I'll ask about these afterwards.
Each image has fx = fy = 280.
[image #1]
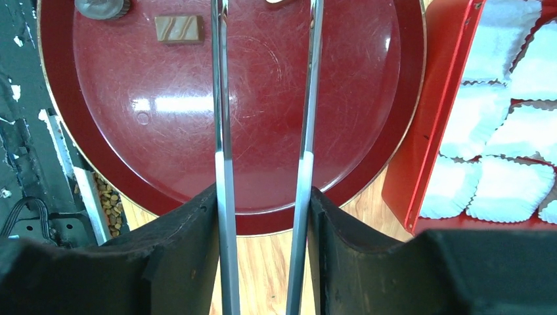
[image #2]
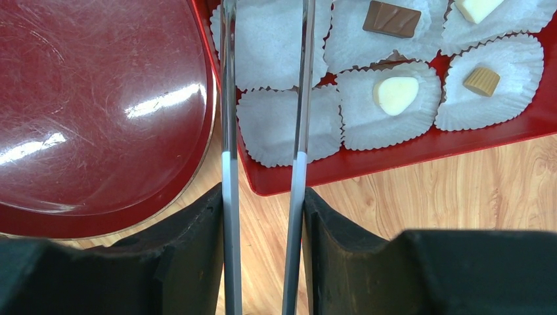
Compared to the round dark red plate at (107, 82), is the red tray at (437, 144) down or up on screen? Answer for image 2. down
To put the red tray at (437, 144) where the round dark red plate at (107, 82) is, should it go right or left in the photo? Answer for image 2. left
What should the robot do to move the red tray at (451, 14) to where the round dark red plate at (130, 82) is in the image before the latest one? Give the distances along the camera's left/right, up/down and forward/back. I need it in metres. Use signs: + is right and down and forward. [-0.253, 0.038, 0.041]
